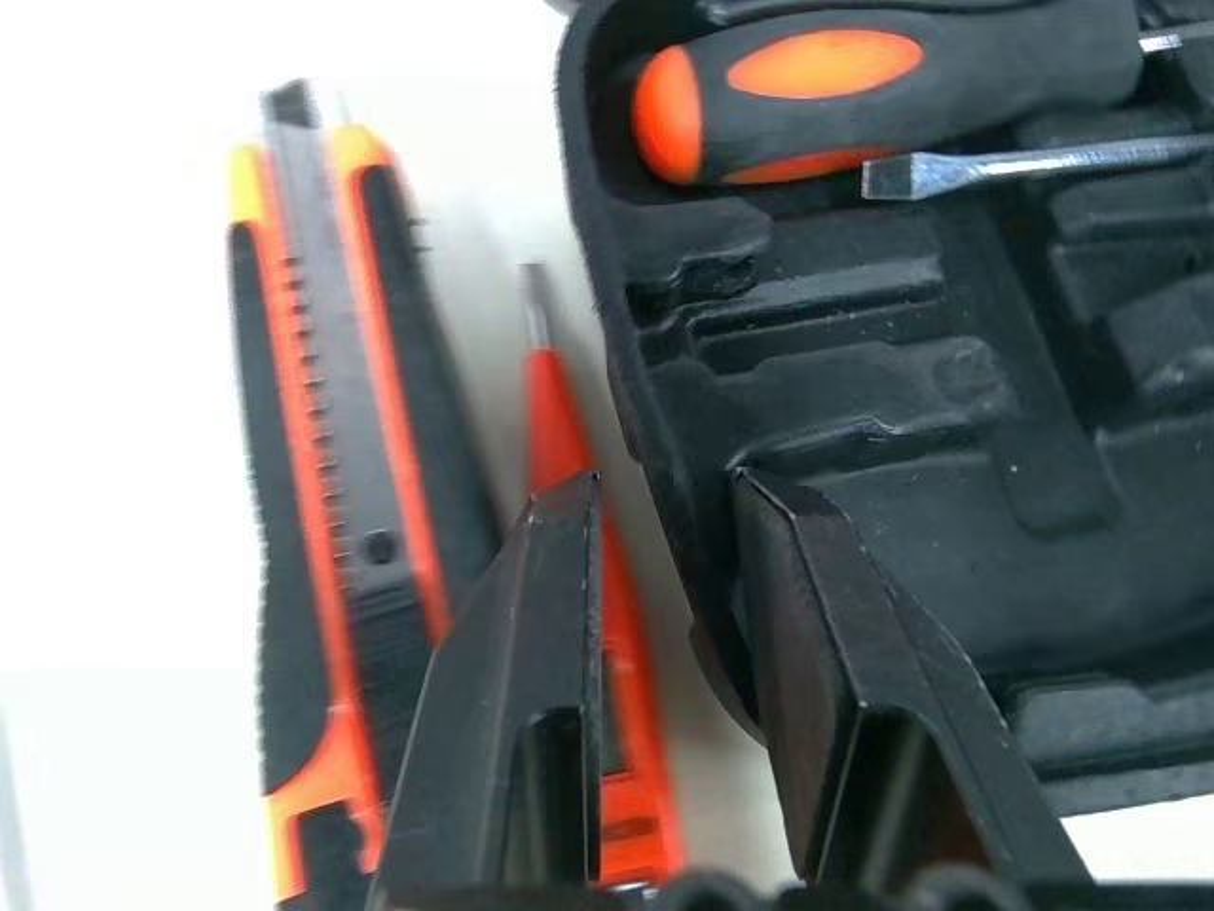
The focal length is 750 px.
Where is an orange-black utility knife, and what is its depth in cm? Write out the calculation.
Pixel: (376, 513)
Endpoints: (259, 500), (484, 486)
Apparent span = sqrt((484 - 259)**2 + (500 - 486)**2) = 225 px
Actual span ~ 3.2 cm
Distance = focal length * actual span / apparent span = 750 * 3.2 / 225 = 10.7 cm
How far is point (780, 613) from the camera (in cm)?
7.7
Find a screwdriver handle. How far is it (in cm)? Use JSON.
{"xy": [778, 99], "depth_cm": 12.6}
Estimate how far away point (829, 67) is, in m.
0.129
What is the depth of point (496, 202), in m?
0.140
